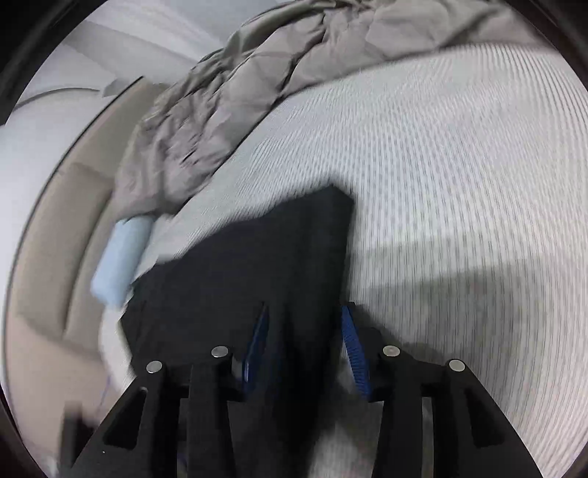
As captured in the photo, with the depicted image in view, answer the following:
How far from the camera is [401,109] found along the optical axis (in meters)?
0.18

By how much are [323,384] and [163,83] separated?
1.99 m

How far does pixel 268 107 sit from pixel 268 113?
0.01m

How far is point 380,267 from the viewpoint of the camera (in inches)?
5.42

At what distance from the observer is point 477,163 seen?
0.12 metres

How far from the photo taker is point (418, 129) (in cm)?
15.8

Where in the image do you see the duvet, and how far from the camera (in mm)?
(257, 92), 362 mm

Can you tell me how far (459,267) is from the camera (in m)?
0.10

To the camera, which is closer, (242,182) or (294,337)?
(294,337)

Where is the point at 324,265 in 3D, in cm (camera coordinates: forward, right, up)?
(14.2, 1.5, -1.0)

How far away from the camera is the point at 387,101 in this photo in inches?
7.73

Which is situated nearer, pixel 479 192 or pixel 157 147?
pixel 479 192

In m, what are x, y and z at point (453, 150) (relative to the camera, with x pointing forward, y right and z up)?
(0.131, 0.115, 0.075)

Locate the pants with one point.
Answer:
(257, 257)

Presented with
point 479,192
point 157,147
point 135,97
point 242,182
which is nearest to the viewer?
point 479,192

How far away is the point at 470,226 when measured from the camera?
108mm

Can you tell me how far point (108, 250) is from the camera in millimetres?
612

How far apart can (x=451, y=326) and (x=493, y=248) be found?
0.169ft

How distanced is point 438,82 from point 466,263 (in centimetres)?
20.5
